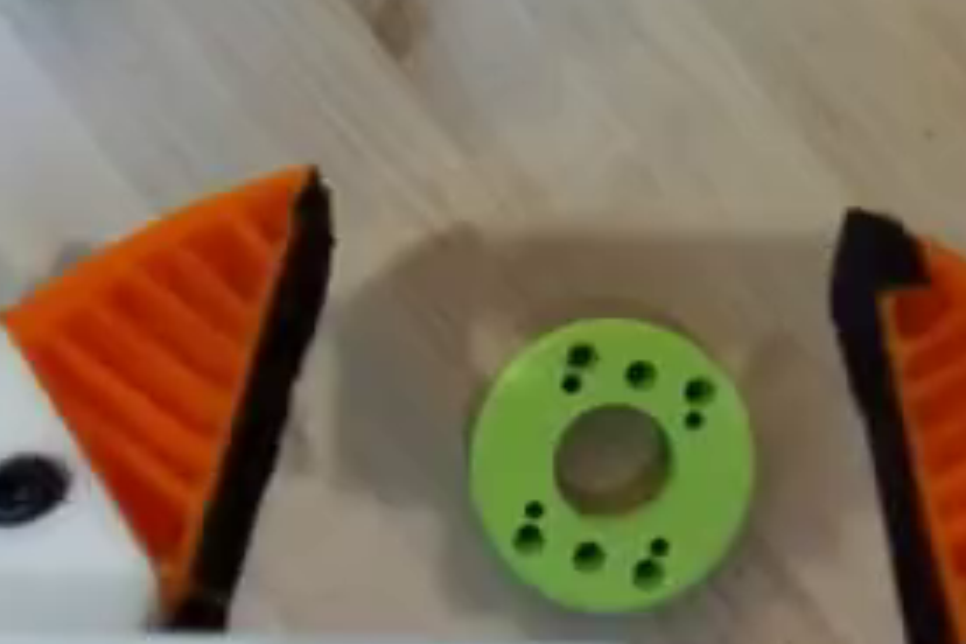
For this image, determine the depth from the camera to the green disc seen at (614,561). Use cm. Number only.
39.2
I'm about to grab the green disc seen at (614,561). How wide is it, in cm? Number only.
8.7
